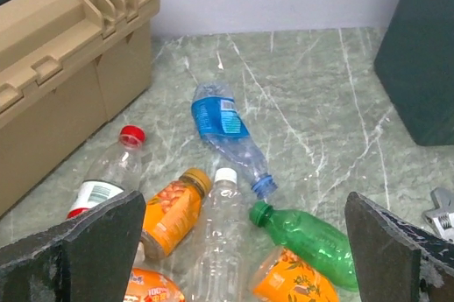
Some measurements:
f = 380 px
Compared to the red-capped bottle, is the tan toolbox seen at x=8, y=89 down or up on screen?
up
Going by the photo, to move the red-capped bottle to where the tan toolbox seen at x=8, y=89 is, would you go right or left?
left
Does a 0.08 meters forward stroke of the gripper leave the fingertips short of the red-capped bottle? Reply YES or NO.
YES.
